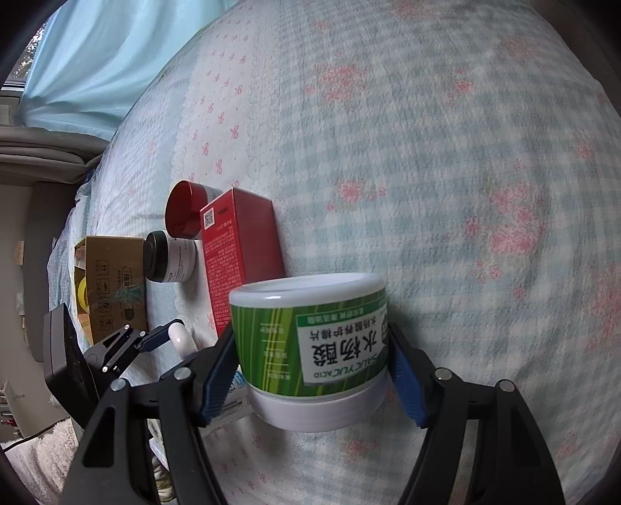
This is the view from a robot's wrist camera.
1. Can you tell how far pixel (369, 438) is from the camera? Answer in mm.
The camera is separated from pixel (369, 438) by 123 mm.
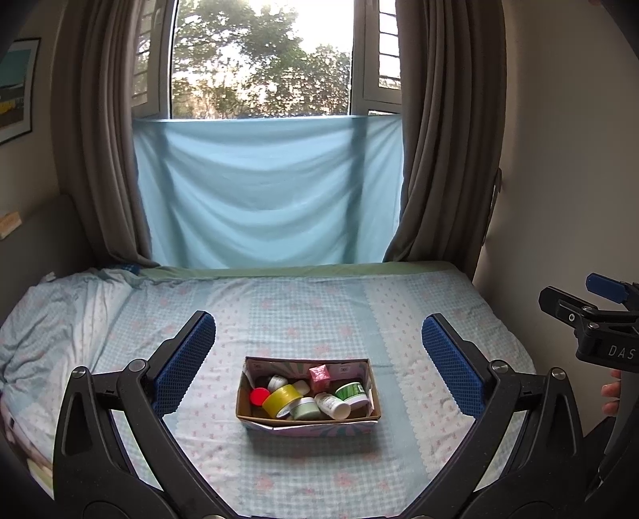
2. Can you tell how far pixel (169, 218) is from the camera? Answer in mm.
The camera is separated from pixel (169, 218) by 1041 mm.
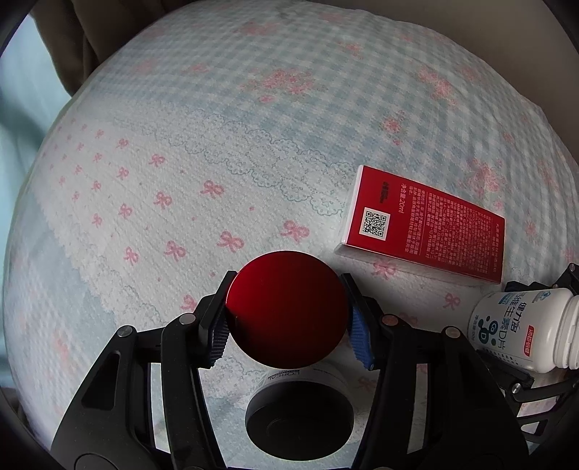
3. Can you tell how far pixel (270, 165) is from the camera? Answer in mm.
The camera is separated from pixel (270, 165) by 139 mm.
